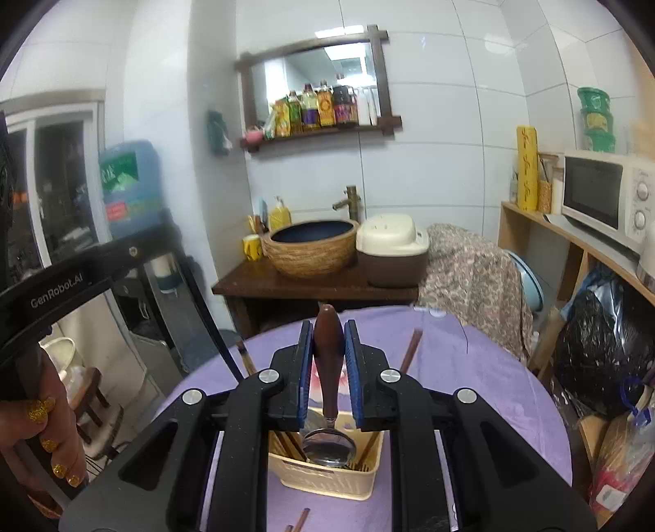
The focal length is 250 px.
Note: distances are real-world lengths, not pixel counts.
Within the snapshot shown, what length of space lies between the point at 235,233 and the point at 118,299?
0.67m

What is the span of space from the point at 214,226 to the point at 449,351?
96.1 cm

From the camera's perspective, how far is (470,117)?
2.890 feet

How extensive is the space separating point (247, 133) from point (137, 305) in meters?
0.93

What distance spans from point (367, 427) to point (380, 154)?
1.15 metres

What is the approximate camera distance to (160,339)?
2.856 feet

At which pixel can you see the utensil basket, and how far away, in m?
(328, 475), 0.186 m

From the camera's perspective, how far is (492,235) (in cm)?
107.0

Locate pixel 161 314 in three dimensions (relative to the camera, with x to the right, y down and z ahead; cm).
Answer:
(-68.0, 20.7, 84.6)

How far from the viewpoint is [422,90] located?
88.6 centimetres

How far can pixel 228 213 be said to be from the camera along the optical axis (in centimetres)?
107.0

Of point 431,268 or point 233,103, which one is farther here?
point 233,103

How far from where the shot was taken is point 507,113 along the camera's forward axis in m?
0.81

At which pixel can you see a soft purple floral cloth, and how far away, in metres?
[471,368], 0.413 metres

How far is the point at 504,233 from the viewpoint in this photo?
103.4 centimetres

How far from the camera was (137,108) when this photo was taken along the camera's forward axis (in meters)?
0.75

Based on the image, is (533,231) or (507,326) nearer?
(507,326)

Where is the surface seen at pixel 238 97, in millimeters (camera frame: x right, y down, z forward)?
(-470, -868, 1043)

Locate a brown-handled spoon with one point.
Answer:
(328,430)

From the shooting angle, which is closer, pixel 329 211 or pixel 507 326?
pixel 507 326
